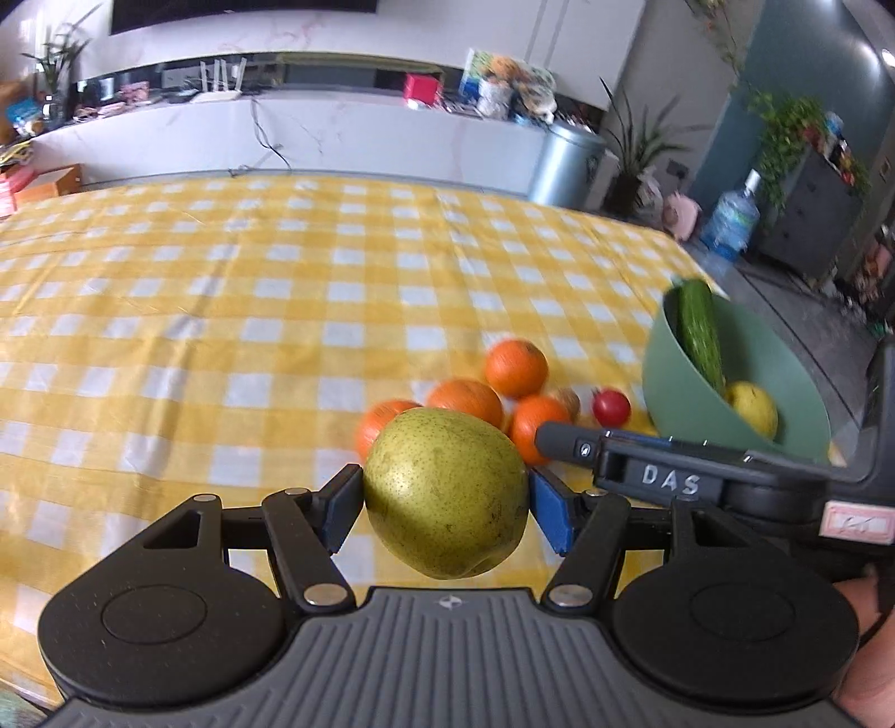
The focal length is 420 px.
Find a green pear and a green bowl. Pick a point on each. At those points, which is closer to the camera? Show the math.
Green pear: pixel (446, 484), depth ≈ 12.4 cm
Green bowl: pixel (685, 407), depth ≈ 25.7 cm
Comparison: 12.4 < 25.7
Closer to the camera: green pear
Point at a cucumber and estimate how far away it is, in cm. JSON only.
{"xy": [697, 307], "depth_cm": 30.7}
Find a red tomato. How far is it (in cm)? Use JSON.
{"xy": [610, 405], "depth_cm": 29.2}
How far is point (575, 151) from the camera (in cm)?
141.2
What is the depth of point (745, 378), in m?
0.354
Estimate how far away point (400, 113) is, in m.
1.423
